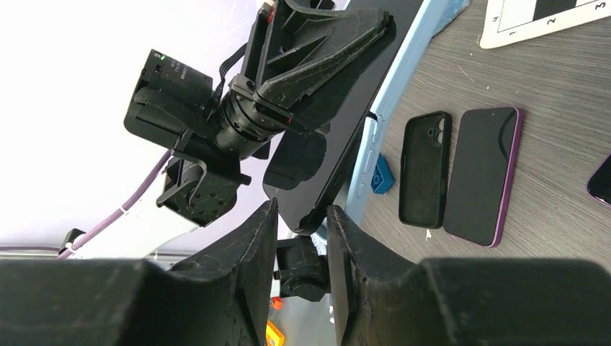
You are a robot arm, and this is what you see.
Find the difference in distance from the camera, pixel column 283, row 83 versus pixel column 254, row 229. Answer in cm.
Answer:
7.2
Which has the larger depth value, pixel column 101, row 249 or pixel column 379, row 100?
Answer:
pixel column 101, row 249
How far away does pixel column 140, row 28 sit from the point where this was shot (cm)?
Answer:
53.9
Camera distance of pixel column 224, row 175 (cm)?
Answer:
29.2
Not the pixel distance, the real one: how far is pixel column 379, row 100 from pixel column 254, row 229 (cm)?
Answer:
7.3
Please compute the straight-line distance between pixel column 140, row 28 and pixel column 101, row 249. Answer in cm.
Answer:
39.6
